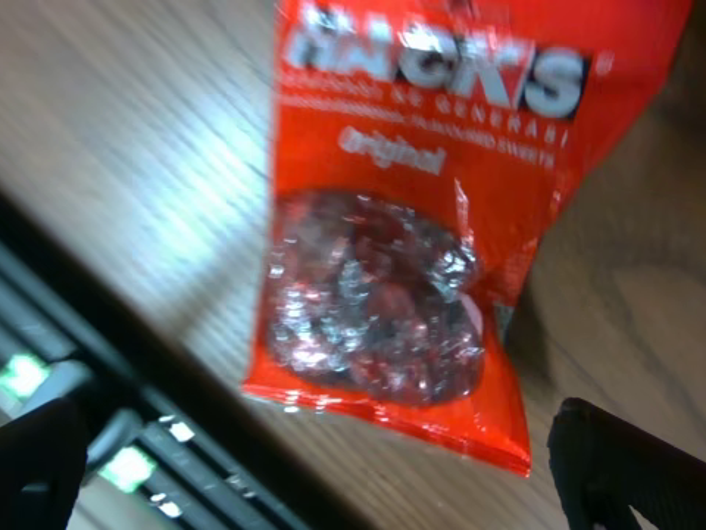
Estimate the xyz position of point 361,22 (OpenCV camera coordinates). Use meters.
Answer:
(0.002, -0.073, 0.144)

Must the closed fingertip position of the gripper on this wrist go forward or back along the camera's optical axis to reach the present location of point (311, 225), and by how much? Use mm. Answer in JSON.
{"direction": "forward", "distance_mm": 55}

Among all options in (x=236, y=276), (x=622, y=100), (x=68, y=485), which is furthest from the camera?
(x=236, y=276)

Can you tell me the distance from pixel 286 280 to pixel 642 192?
12.2cm

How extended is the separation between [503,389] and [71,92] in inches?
7.56

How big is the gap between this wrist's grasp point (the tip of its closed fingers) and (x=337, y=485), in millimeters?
145

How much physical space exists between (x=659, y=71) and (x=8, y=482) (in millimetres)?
169

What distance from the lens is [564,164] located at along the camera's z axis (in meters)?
0.134

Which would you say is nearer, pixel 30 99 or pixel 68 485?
pixel 68 485

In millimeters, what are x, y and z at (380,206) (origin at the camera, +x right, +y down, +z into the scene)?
(8, -17, 142)

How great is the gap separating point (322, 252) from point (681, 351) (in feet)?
0.452

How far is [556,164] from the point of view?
0.134 metres

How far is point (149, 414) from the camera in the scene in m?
0.197

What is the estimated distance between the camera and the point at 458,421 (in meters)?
0.166

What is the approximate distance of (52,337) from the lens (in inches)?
7.51

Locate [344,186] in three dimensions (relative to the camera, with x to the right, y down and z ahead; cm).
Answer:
(-0.3, -2.4, 14.4)

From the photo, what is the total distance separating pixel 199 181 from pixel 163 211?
0.067 ft

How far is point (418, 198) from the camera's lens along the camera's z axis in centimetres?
13.9

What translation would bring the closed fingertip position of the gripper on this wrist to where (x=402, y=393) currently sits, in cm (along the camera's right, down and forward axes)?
(2.4, 0.9, 6.9)

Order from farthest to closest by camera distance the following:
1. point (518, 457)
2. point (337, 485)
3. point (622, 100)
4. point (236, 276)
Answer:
point (337, 485), point (236, 276), point (518, 457), point (622, 100)

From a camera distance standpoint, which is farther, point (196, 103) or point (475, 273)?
point (196, 103)

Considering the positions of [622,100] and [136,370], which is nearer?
[622,100]

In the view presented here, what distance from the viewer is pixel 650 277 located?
17.5 cm

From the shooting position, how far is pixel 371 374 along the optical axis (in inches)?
6.41

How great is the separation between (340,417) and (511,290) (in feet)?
0.311

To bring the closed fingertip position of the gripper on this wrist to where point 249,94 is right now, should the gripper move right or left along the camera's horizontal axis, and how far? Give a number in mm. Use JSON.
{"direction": "left", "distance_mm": 30}

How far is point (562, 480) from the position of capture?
0.095 metres
